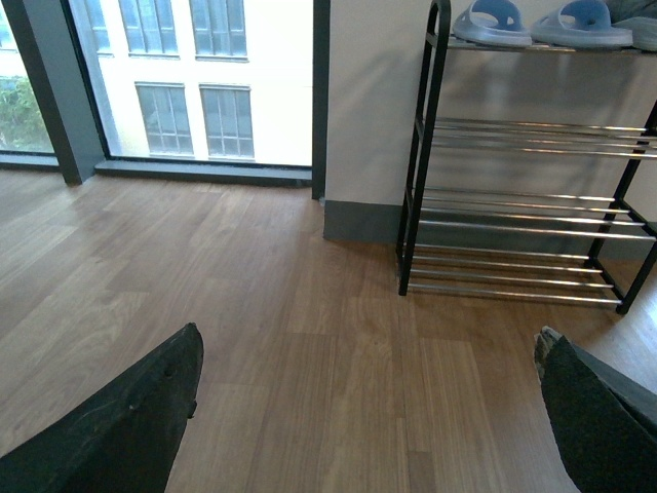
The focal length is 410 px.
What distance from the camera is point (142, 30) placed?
4.507 ft

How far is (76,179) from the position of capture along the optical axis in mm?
1452

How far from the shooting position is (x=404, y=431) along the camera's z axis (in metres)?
0.64

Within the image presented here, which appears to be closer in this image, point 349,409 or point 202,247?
point 349,409

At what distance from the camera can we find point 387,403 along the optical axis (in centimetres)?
68.4

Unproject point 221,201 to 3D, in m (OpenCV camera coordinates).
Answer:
(-0.354, -0.167, 1.359)

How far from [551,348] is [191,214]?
4.230 ft

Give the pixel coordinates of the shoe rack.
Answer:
(517,205)

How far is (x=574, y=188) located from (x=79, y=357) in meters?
1.14

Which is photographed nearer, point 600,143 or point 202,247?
point 600,143

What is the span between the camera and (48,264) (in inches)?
40.33

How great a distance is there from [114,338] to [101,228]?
0.52 m

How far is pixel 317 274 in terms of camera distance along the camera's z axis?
3.264ft

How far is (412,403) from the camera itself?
2.244 feet

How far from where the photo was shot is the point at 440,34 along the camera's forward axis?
2.076 ft

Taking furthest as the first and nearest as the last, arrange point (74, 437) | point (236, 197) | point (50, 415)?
point (236, 197), point (50, 415), point (74, 437)

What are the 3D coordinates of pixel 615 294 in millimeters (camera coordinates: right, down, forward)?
(643, 94, 908)

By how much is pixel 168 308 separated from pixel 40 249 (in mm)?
492
